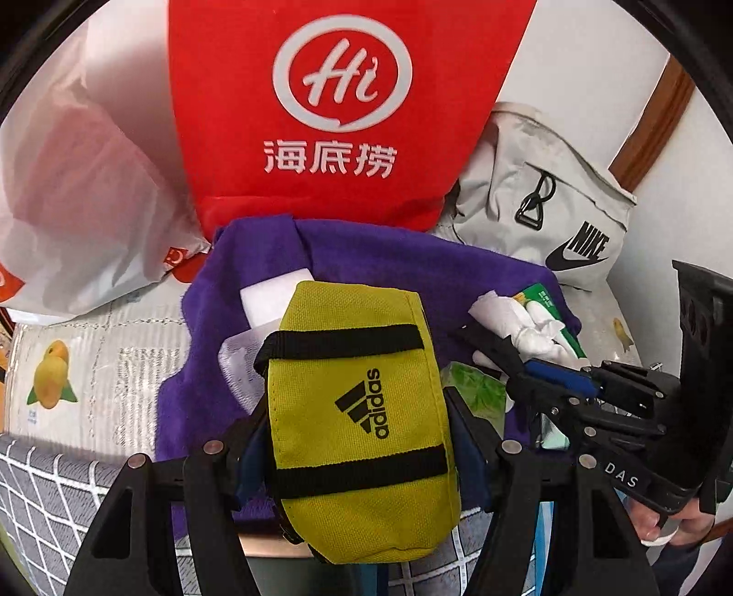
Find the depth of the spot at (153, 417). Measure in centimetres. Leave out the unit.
15.0

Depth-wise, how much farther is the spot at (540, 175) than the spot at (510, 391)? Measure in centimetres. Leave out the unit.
5.6

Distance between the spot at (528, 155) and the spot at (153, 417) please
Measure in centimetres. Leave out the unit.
39.4

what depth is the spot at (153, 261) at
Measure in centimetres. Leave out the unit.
18.3

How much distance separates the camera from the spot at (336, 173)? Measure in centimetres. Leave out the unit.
19.1

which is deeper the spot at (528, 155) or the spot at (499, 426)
spot at (528, 155)

